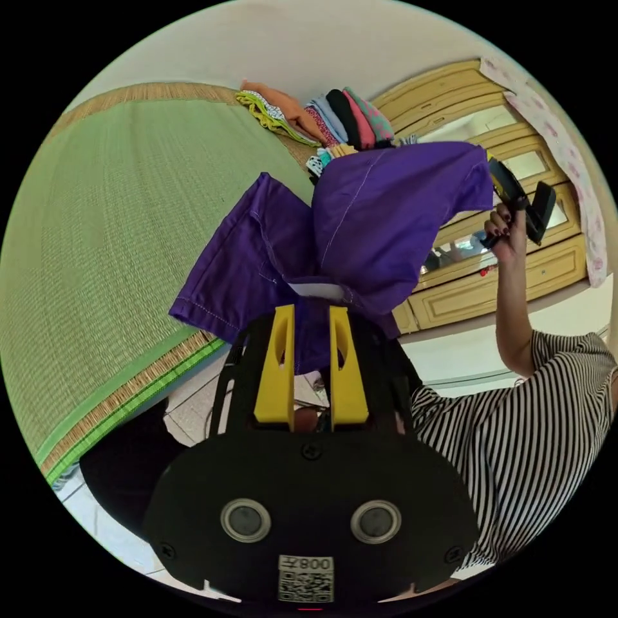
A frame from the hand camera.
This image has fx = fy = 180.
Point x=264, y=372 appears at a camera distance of 8 centimeters.
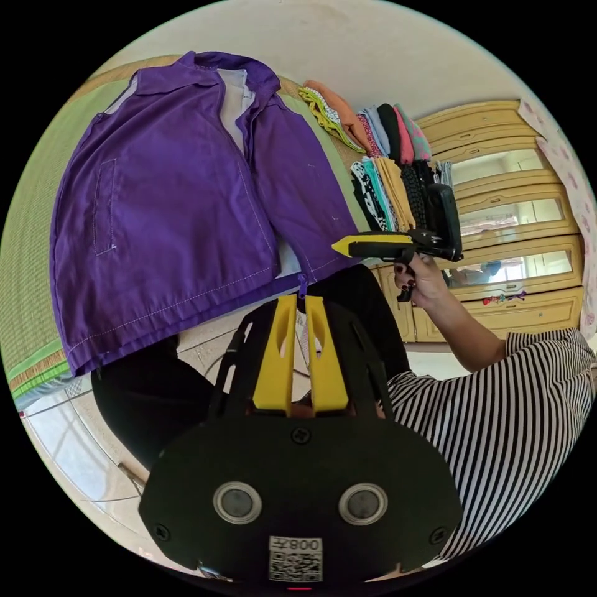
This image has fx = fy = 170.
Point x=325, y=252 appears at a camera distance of 35 centimeters.
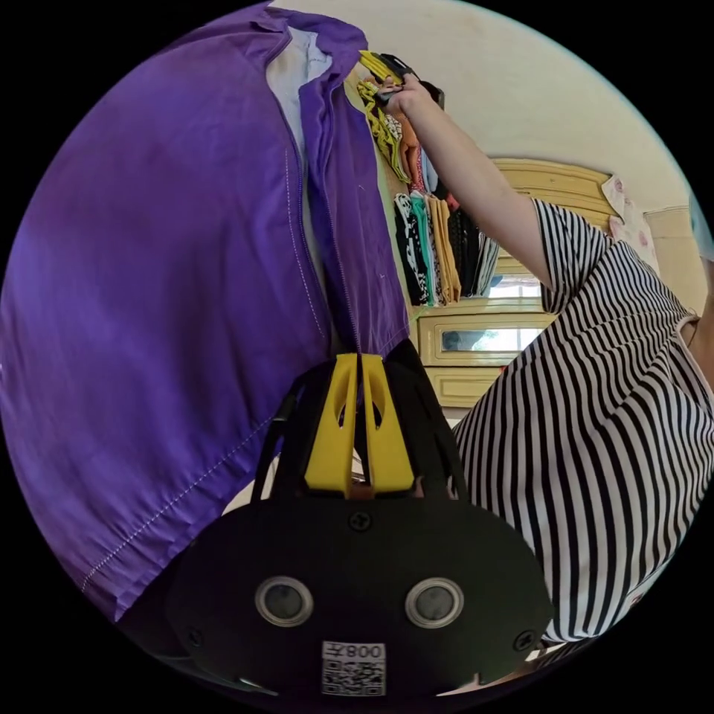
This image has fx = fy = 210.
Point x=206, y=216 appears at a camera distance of 8 centimeters.
